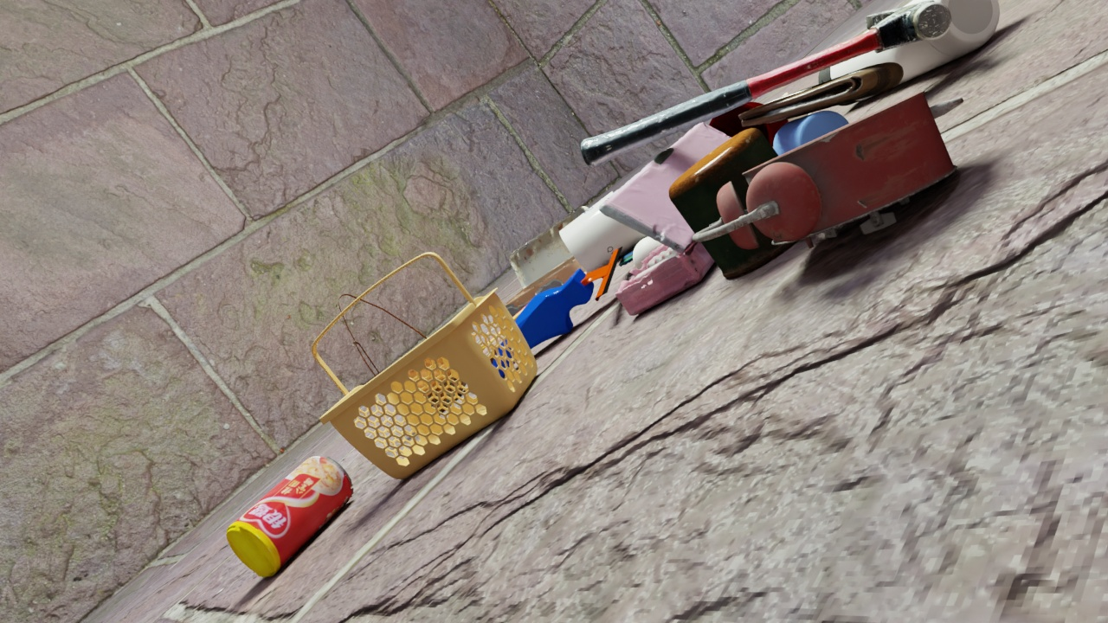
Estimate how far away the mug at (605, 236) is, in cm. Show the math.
Edges: (581, 268), (637, 231)
Physical size ≈ 9.9 cm
Size in pixels = √((637 − 581)² + (268 − 231)²) = 67 px
Focal length ≈ 790 px
Distance = focal length × physical size / size in pixels = 790 × 9.9 / 67 = 116.7 cm
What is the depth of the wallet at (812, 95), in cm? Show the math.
Edges: (741, 124), (902, 70)
Physical size ≈ 15.6 cm
Size in pixels = √((902 − 741)² + (124 − 70)²) = 170 px
Distance = focal length × physical size / size in pixels = 790 × 15.6 / 170 = 72.5 cm
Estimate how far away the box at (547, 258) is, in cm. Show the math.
Edges: (578, 214), (512, 314)
Physical size ≈ 20.0 cm
Size in pixels = √((578 − 512)² + (314 − 214)²) = 120 px
Distance = focal length × physical size / size in pixels = 790 × 20.0 / 120 = 131.7 cm
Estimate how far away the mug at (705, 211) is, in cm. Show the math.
Edges: (708, 153), (779, 254)
Physical size ≈ 9.1 cm
Size in pixels = √((779 − 708)² + (254 − 153)²) = 123 px
Distance = focal length × physical size / size in pixels = 790 × 9.1 / 123 = 58.4 cm
